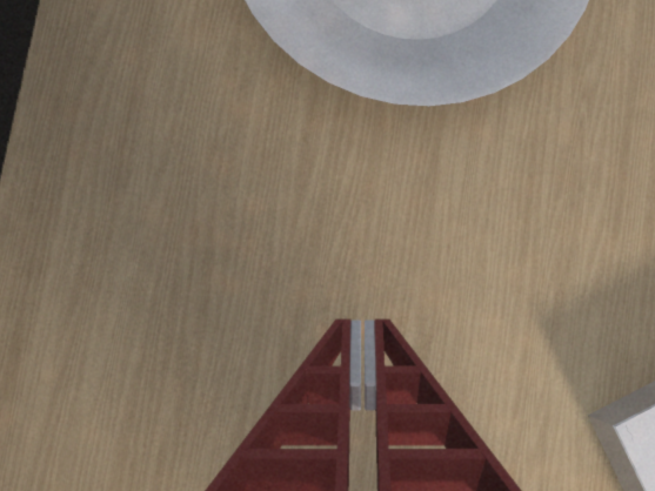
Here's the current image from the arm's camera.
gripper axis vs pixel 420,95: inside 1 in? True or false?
false
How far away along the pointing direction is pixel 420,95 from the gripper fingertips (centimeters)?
20.0
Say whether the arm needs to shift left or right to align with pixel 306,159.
left
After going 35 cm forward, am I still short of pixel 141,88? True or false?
false
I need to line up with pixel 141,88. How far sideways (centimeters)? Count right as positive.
-12.9
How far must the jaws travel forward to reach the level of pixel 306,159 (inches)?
7.4
